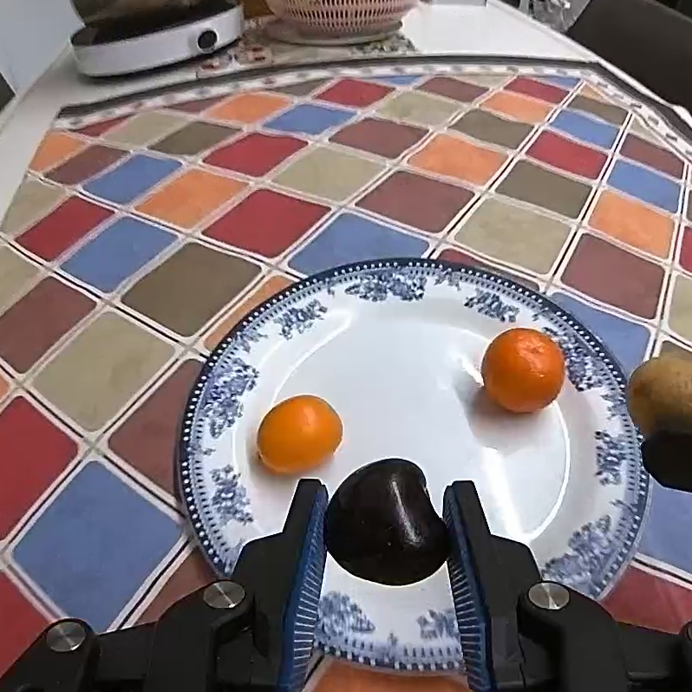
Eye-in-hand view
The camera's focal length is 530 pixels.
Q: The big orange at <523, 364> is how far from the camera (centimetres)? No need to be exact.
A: Roughly 23 cm.
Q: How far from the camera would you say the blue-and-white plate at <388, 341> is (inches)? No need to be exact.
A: Around 11 in.
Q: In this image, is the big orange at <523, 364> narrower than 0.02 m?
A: no
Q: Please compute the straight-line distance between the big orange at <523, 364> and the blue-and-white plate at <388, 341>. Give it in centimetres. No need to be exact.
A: 7 cm or so.
